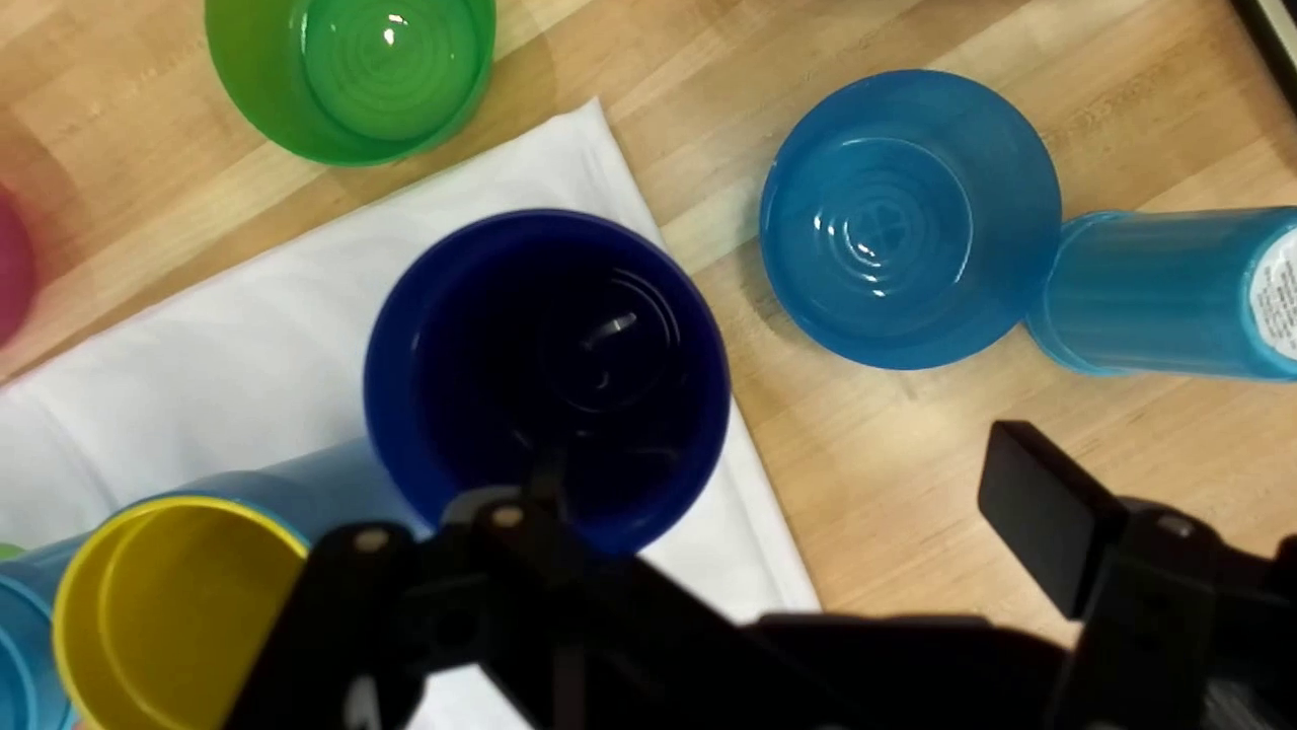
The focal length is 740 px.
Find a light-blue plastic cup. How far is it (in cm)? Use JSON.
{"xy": [1155, 295], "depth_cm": 26.1}
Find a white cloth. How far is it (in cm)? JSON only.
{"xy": [248, 340], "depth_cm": 35.9}
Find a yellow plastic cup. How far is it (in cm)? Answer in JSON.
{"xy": [173, 619], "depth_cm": 24.7}
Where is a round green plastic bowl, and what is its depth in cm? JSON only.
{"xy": [390, 75], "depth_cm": 34.7}
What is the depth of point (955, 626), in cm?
9.4
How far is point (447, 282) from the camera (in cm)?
19.7
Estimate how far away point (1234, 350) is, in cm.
23.9
